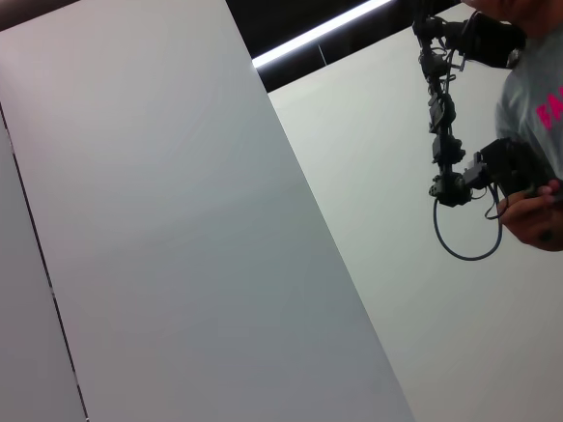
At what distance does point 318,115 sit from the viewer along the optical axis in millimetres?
3067

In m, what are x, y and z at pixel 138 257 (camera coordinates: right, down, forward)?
(-0.202, 0.066, 0.832)

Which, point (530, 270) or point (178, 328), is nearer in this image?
point (178, 328)

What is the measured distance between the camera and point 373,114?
2965 millimetres

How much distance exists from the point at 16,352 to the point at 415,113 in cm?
246.7

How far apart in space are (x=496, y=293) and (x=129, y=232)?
200.7cm

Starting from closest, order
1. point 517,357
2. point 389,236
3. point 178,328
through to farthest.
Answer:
1. point 178,328
2. point 517,357
3. point 389,236

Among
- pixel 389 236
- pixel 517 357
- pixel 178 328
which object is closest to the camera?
pixel 178 328

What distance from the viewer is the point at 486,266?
2534mm

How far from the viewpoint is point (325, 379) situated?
767mm

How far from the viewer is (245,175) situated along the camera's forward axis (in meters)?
0.850

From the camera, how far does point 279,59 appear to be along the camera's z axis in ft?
13.977

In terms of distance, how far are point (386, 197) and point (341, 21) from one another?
189.9 centimetres

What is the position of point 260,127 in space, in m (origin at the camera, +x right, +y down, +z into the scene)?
(-0.031, -0.123, 0.869)

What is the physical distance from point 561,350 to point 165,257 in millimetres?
2019

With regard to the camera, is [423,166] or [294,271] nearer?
[294,271]

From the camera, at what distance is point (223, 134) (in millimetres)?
870

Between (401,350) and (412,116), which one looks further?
(412,116)

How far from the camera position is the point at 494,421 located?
7.686 ft

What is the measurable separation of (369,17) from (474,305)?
2.606 m

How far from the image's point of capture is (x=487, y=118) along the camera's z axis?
106.81 inches

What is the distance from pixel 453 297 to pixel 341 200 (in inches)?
27.27

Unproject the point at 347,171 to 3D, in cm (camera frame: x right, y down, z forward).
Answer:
(32.4, -19.6, 290.2)
